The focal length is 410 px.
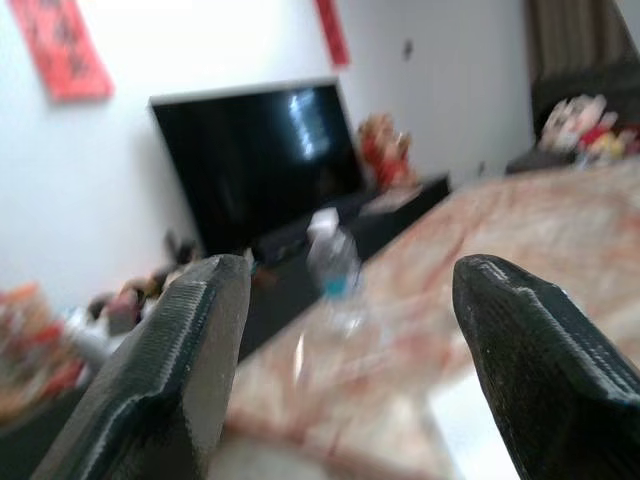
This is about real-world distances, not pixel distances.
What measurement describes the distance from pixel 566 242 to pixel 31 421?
102.8 centimetres

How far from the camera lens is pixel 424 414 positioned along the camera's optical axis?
0.993 feet

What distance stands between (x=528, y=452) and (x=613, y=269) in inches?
17.62

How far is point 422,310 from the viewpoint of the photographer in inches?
18.03

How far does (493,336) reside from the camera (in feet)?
0.263

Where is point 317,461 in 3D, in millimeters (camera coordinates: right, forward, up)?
(-3, 296, -168)

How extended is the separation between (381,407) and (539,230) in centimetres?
40.2

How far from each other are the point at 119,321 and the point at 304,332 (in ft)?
2.202

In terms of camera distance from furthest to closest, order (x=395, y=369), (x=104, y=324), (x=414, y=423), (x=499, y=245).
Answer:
(x=104, y=324), (x=499, y=245), (x=395, y=369), (x=414, y=423)

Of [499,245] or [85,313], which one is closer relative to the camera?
[499,245]

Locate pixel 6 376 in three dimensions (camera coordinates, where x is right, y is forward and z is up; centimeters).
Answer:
(-68.2, 86.0, -30.3)

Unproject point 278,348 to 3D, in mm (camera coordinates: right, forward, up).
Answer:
(-52, 477, -133)

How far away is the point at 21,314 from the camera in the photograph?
3.062ft

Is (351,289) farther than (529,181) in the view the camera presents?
No

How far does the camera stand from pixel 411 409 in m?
0.313

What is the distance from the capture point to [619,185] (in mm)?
723

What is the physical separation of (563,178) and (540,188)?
71mm

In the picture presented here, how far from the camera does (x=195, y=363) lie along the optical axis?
0.061m

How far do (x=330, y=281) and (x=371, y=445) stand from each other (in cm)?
19.2

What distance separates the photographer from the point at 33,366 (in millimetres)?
900

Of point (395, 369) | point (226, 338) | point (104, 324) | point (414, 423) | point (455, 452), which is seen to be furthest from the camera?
point (104, 324)

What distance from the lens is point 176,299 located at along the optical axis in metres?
0.071

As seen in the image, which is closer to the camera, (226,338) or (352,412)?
(226,338)
